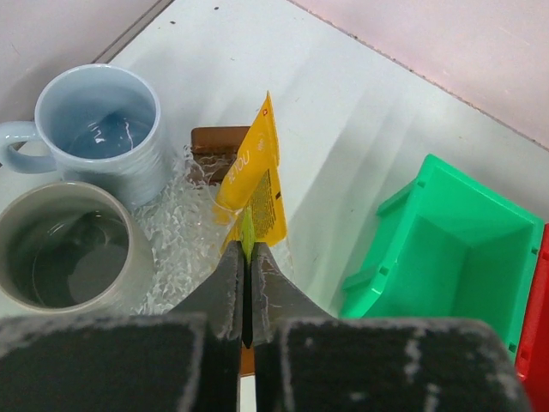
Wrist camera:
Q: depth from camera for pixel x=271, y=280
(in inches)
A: I'd say 4.0in.
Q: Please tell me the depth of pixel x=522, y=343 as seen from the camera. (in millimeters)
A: About 289mm.
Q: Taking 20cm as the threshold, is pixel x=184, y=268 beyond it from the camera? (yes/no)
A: Yes.
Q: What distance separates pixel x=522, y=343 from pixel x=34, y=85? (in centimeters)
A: 51.0cm
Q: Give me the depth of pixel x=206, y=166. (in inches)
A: Close to 11.8in.
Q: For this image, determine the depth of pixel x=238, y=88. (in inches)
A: Depth: 16.4in.
